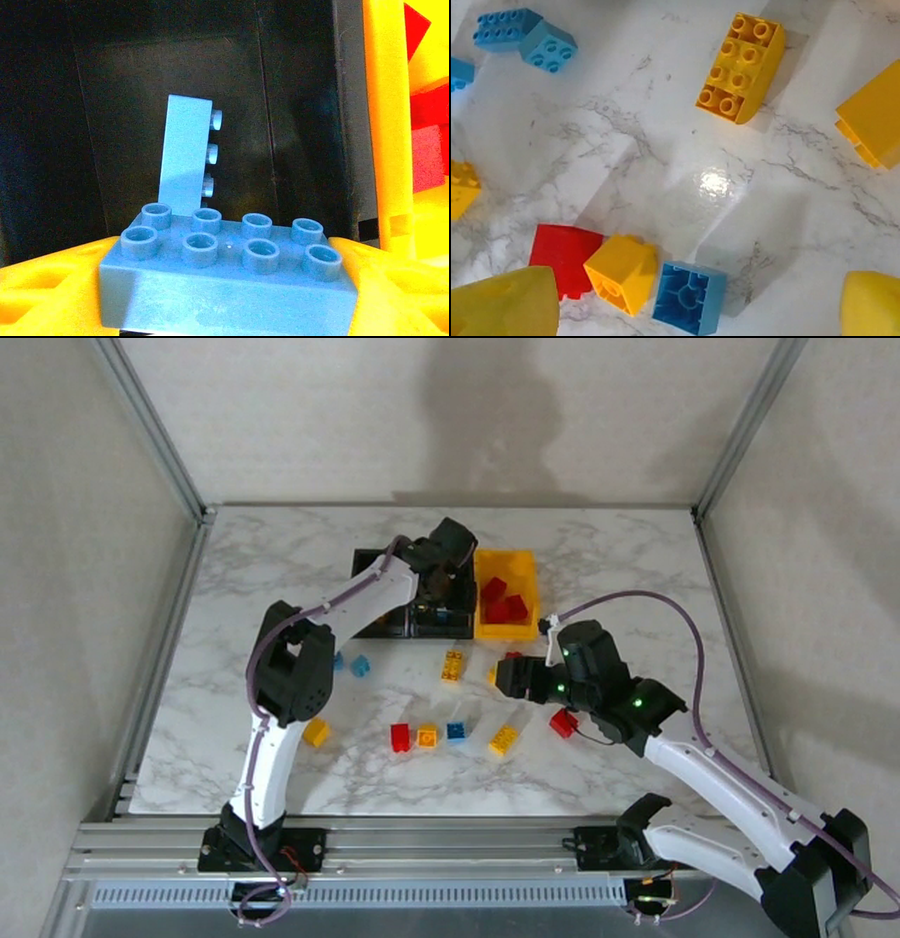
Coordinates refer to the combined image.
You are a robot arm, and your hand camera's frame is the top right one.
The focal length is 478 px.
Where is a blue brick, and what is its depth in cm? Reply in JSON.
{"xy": [689, 296], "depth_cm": 26.7}
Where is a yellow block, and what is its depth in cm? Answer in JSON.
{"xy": [892, 114], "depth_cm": 21.6}
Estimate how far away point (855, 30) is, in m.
0.269
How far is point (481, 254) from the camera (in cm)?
38.2
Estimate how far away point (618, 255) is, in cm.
28.6
